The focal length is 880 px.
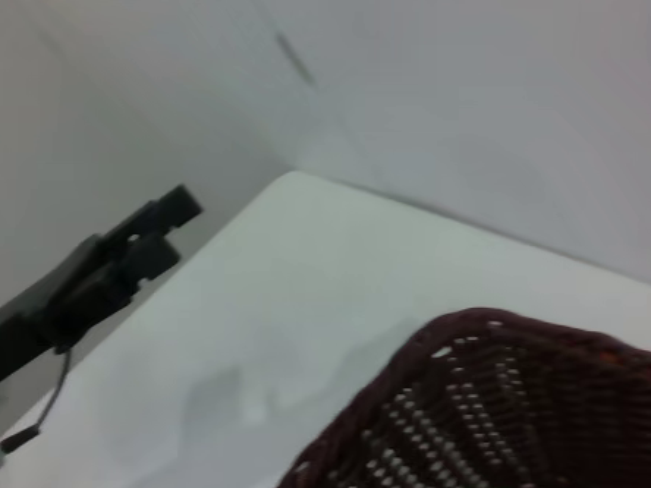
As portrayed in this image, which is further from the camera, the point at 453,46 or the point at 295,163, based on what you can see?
the point at 295,163

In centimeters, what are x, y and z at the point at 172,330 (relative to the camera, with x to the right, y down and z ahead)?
(-13.1, 7.4, 75.5)

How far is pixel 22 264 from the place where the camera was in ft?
3.264

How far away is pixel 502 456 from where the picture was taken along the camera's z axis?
1.398ft

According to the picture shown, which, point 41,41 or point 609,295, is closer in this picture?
point 609,295

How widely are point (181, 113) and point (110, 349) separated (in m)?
0.259

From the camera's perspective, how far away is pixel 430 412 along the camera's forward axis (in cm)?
41.3

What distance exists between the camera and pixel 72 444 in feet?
2.317

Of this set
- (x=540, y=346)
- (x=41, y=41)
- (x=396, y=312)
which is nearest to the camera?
(x=540, y=346)

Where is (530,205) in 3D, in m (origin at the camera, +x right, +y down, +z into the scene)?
(0.121, -0.023, 0.532)

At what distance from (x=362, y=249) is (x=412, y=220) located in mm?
44

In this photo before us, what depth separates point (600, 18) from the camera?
355mm

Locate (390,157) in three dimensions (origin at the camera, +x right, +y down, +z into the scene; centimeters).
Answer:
(4.6, -6.1, 62.6)

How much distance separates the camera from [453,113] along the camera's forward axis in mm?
507

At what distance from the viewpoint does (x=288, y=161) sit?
80.2cm

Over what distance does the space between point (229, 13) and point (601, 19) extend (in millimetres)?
323

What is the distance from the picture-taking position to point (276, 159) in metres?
0.807

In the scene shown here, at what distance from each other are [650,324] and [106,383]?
1.490ft

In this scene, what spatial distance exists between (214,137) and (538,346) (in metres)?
0.566

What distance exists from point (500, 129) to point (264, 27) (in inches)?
7.59

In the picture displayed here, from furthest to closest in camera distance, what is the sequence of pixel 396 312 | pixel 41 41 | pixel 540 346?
pixel 41 41, pixel 396 312, pixel 540 346

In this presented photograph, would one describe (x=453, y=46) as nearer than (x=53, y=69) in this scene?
Yes

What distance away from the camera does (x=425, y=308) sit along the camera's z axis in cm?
59.0
